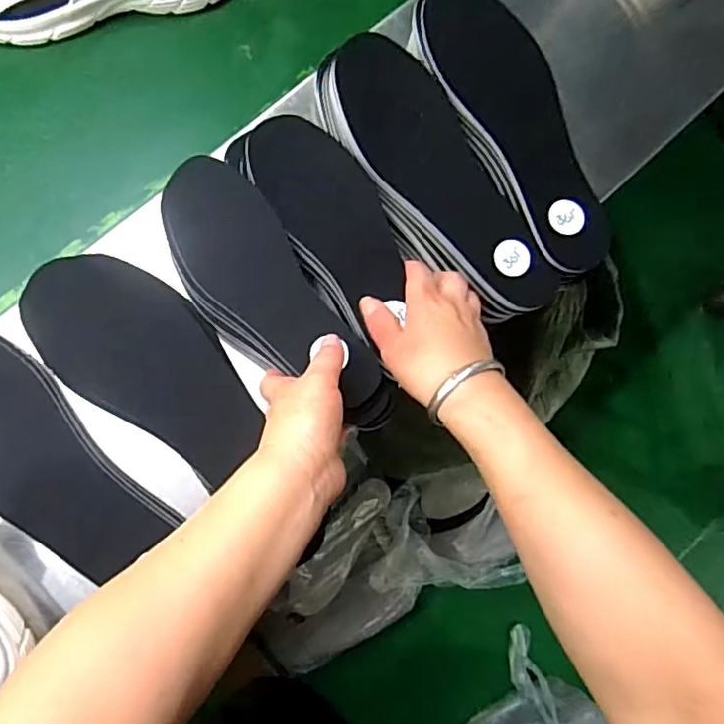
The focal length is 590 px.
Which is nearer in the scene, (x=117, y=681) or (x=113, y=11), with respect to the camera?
(x=117, y=681)

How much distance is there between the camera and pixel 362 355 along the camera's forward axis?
0.43m

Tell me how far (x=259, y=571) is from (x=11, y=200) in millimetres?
387

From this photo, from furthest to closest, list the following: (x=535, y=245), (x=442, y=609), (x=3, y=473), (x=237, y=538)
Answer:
(x=442, y=609), (x=535, y=245), (x=3, y=473), (x=237, y=538)

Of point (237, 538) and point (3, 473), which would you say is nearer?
point (237, 538)

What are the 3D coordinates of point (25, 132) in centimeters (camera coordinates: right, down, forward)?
(-28.4, -19.3, 46.9)

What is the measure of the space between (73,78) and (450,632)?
3.901 ft

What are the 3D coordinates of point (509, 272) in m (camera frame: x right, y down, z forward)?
(0.107, -0.068, 0.461)

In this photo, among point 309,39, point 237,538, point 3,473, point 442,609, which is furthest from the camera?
point 442,609

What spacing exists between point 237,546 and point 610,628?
0.619 ft

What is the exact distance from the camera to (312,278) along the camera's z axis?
1.418 feet

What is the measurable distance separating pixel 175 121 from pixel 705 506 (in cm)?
142.3

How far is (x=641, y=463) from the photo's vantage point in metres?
1.48

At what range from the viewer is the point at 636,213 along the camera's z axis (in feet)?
5.37

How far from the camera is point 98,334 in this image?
1.334 ft

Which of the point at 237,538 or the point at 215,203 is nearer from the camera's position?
the point at 237,538

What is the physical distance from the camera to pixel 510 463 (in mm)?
344

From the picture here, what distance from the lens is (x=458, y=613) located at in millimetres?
1257

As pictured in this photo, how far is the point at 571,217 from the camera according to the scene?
0.47 m

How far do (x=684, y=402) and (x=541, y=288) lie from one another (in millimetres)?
1298

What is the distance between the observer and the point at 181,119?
50.6 centimetres

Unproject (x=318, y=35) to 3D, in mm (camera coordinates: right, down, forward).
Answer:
(-41, -291, 527)

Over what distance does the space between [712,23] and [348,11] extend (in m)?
0.39
